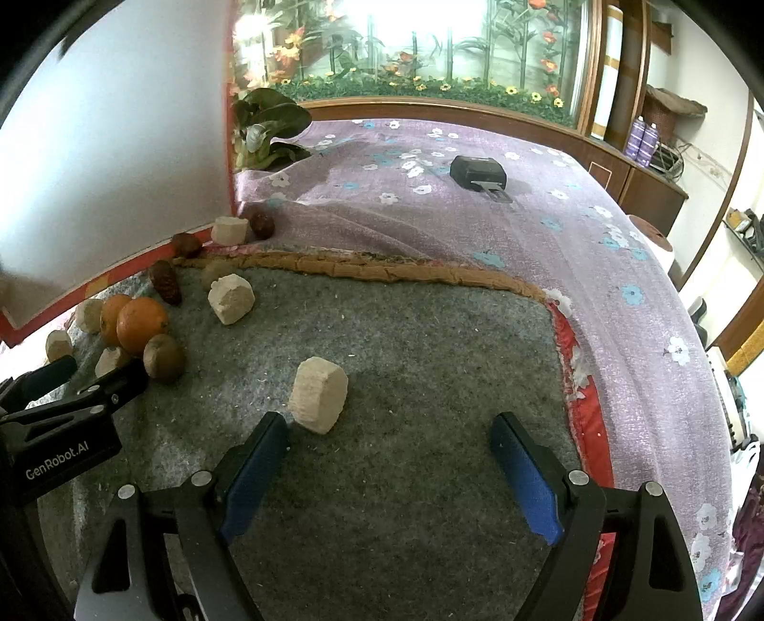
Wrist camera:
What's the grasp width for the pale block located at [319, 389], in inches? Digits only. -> 0.8
